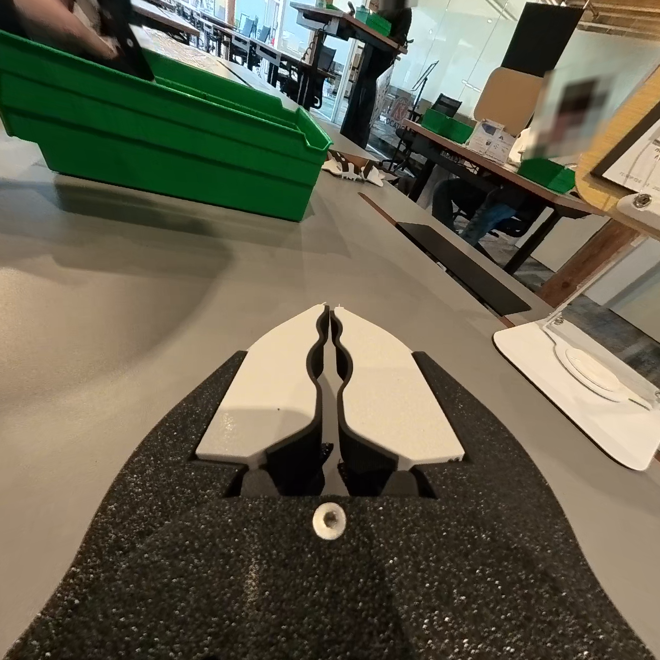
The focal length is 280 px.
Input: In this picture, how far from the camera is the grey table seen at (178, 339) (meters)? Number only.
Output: 0.192
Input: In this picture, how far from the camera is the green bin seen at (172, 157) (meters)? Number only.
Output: 0.290
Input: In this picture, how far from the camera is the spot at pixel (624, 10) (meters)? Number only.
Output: 3.044
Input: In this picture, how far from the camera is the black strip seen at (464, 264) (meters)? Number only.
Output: 0.479
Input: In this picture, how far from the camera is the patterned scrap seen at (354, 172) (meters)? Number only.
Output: 0.614
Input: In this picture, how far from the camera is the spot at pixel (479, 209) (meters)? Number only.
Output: 1.877
